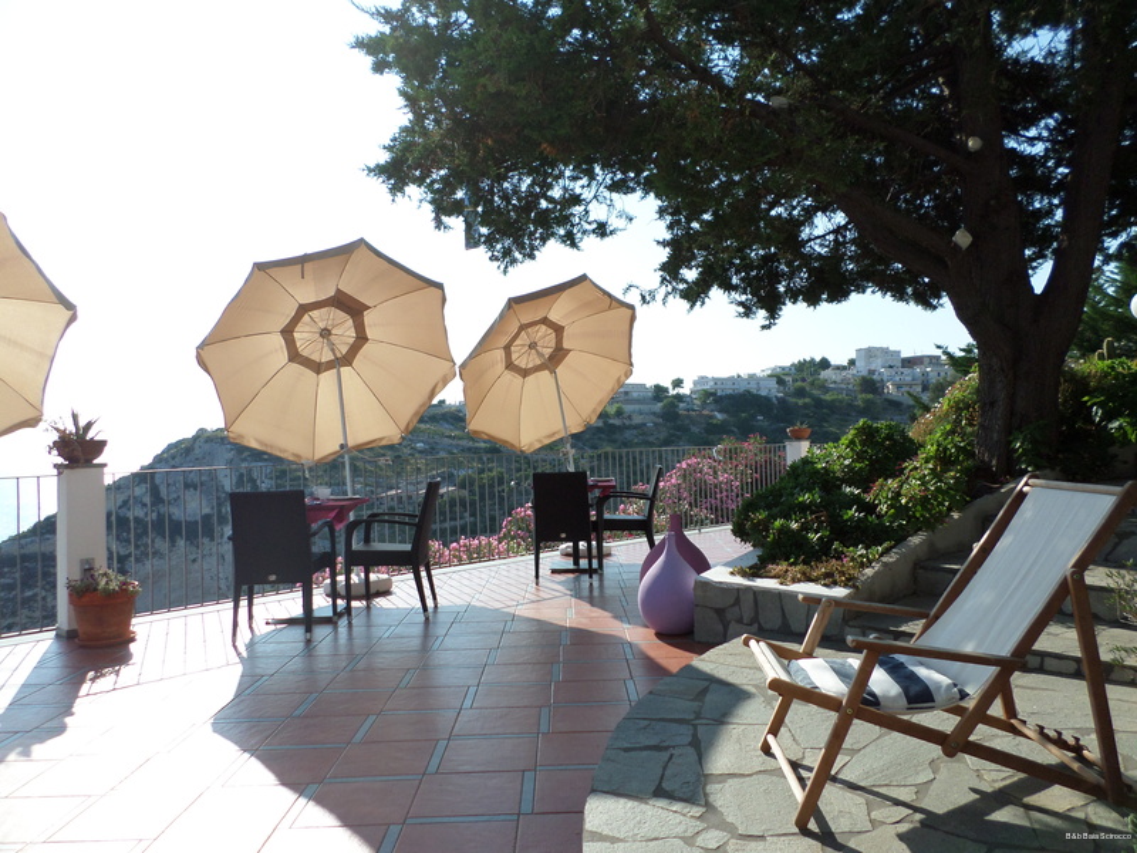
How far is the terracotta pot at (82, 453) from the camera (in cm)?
522.5
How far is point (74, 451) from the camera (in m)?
5.150
